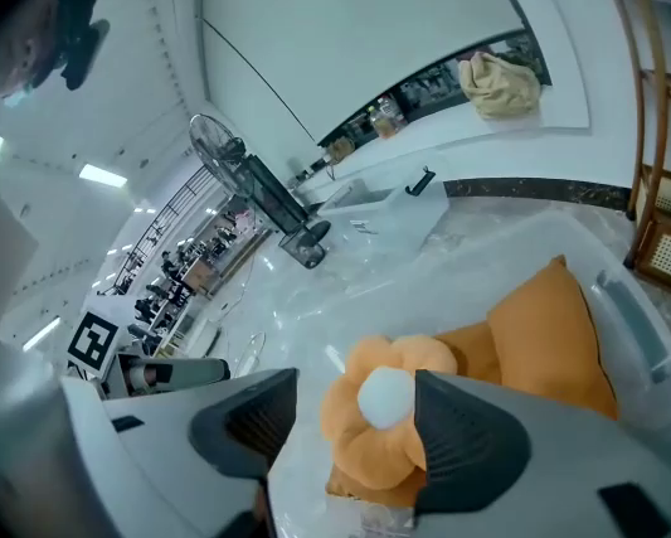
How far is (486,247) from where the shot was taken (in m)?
0.547

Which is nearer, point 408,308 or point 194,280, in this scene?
point 408,308

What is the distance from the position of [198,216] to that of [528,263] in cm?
583.5

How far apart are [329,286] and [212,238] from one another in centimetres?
471.7

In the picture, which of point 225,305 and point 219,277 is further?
point 219,277

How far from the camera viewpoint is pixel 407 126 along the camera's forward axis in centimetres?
90.5

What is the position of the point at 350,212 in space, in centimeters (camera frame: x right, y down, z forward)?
(6.4, -25.2, 82.3)

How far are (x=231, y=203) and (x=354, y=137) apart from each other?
11.922ft

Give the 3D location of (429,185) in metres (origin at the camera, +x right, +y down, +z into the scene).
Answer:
(0.400, -0.364, 0.726)

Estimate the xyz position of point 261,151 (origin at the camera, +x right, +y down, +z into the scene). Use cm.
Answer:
(-118.2, -182.1, 265.3)

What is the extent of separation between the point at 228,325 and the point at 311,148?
78.39 inches

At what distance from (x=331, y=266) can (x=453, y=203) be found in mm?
778

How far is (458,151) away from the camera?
636 mm

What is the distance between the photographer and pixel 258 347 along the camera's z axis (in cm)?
112.1

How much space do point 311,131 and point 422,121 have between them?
3.525 feet

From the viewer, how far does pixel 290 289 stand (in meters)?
1.378

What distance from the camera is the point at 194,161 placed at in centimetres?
400.2

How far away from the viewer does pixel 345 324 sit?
0.767 meters

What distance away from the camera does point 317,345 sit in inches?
30.95

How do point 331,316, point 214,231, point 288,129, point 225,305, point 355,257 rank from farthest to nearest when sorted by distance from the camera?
point 214,231, point 225,305, point 288,129, point 355,257, point 331,316

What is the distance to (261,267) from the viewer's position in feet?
7.974

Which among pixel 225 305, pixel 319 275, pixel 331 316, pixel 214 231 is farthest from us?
pixel 214 231
